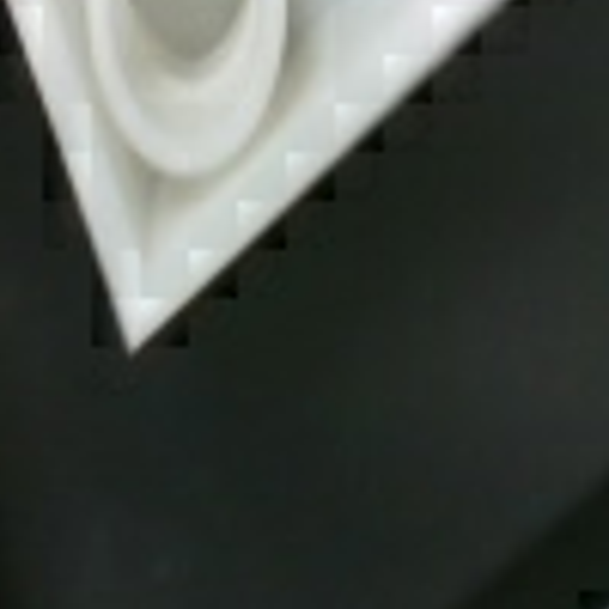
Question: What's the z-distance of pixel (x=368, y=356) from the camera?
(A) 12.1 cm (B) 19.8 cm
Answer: (B) 19.8 cm

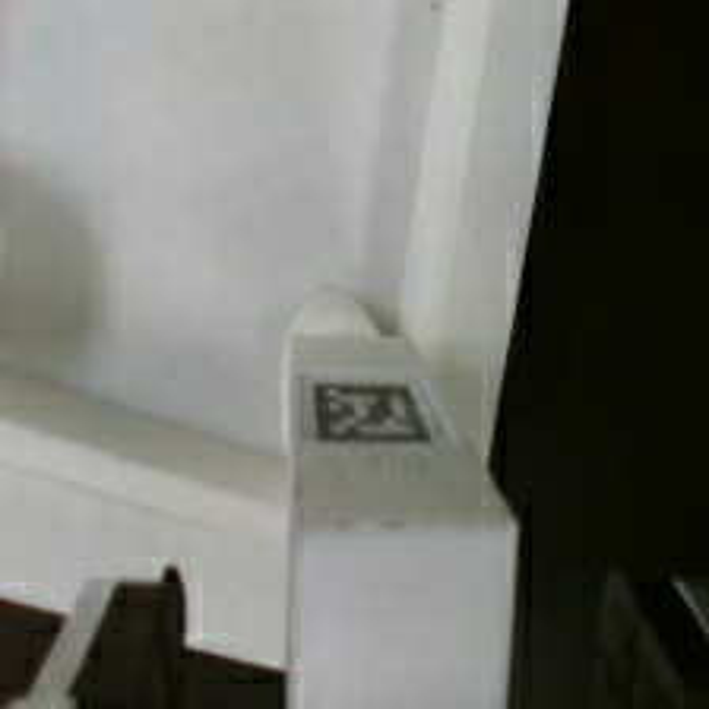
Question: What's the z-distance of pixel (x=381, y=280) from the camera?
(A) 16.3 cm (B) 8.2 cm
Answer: (A) 16.3 cm

